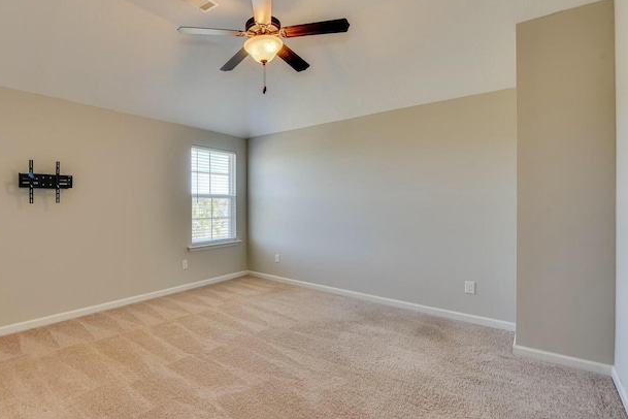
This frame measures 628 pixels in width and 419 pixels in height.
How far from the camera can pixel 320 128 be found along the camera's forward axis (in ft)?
14.4

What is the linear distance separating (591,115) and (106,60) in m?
4.32

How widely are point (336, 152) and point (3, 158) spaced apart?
3.56 m

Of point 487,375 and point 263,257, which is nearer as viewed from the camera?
point 487,375

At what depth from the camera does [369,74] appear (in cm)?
336

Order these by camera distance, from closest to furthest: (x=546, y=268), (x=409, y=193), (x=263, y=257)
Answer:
(x=546, y=268) < (x=409, y=193) < (x=263, y=257)

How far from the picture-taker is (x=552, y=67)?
237 cm

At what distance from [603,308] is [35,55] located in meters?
5.19

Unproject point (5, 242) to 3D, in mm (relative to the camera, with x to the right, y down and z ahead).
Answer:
(-2993, 316, 2951)

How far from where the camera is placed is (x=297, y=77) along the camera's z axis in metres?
3.77

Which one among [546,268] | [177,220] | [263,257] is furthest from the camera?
[263,257]

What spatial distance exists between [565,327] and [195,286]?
14.2 ft

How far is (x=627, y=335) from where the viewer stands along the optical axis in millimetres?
1874

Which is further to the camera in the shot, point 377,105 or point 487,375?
point 377,105

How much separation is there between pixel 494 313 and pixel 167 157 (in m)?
4.42

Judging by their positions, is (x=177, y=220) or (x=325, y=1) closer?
(x=325, y=1)

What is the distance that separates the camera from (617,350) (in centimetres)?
210

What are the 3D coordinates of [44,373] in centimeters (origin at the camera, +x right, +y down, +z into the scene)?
(-202, 123, 227)

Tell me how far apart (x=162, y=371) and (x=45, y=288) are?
1.95m

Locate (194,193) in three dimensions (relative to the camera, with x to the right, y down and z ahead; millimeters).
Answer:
(-1803, -239, 4573)

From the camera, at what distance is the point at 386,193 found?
380 centimetres

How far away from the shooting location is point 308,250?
4.56 m

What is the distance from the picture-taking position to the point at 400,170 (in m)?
3.68
